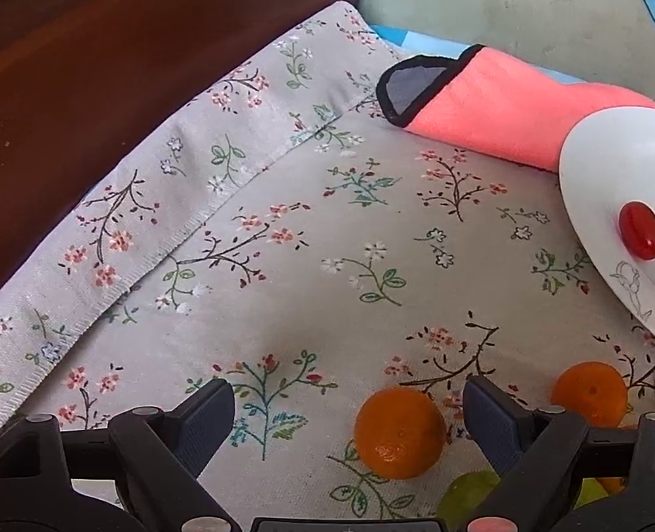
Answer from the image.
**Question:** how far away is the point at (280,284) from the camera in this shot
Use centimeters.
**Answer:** around 21.6 cm

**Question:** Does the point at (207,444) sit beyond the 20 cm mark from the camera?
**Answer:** no

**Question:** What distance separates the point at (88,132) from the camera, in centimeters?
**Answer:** around 21.6 cm

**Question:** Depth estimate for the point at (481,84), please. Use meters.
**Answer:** around 0.272 m

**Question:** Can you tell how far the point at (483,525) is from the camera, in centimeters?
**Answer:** around 6.1 cm

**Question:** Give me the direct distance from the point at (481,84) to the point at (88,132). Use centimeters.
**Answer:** around 22.3 cm

